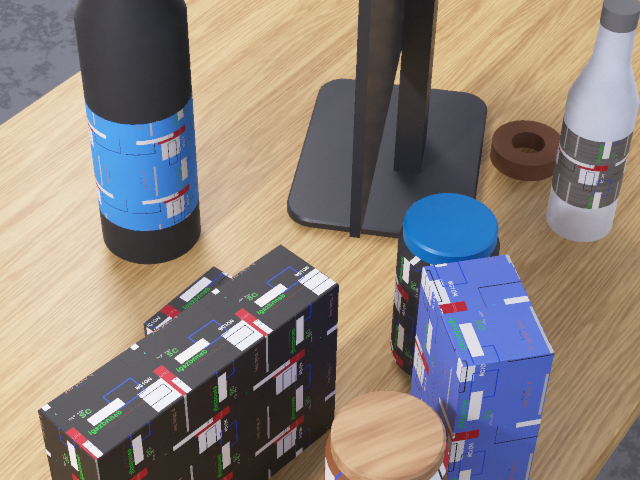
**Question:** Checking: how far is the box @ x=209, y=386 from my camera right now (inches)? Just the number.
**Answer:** 33.9

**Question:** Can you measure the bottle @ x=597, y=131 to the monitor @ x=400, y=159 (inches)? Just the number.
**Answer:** 8.0

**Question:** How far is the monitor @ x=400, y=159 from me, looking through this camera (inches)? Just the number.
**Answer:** 48.4

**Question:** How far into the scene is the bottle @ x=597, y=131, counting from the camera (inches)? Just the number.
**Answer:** 43.4

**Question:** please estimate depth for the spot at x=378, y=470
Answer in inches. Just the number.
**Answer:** 33.1

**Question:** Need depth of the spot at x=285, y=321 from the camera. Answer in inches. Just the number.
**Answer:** 35.2

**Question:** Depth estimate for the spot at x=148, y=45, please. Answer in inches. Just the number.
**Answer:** 39.5

